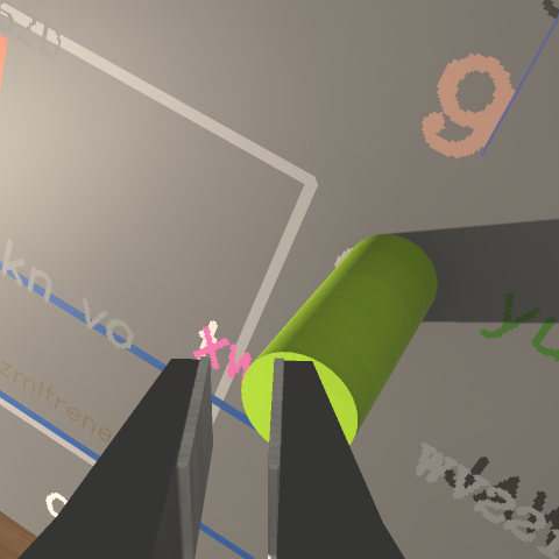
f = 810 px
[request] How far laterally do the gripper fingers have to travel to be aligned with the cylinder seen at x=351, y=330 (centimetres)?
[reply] 2.1 cm right
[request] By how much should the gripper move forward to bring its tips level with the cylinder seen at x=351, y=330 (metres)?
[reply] 0.062 m
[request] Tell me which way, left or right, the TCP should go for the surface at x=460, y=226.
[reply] right
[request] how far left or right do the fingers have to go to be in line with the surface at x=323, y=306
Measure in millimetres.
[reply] 14 mm right
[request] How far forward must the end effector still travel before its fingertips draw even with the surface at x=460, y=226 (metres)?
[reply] 0.107 m
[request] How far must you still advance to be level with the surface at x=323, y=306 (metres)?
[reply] 0.071 m
